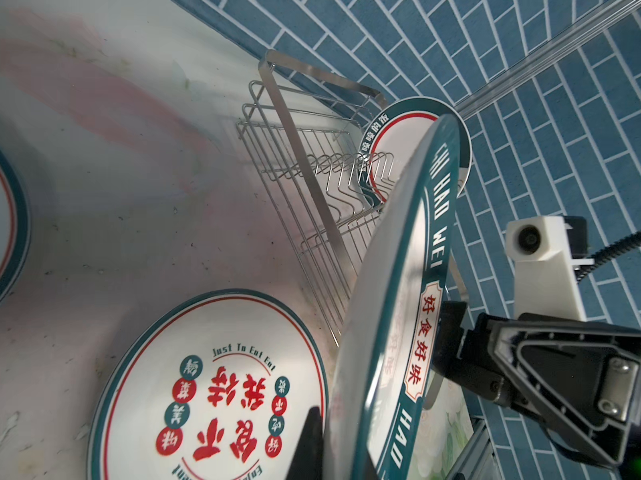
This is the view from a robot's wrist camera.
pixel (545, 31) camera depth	59 centimetres
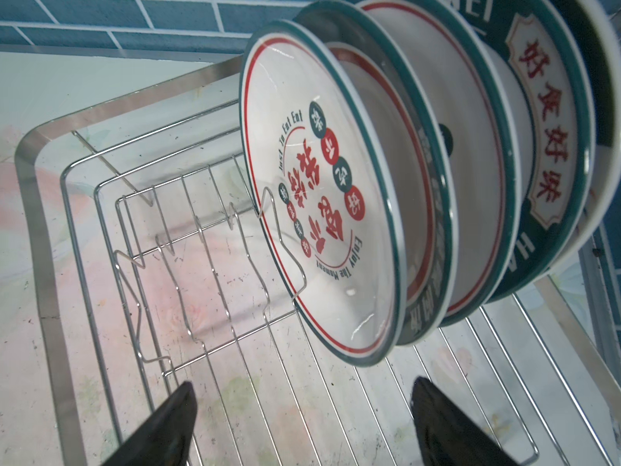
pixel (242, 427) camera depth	24 centimetres
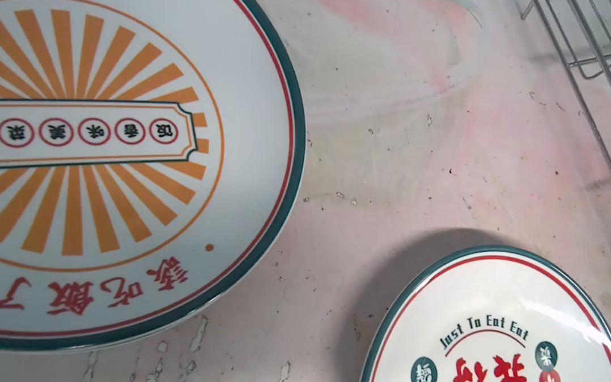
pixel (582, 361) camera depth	21 centimetres
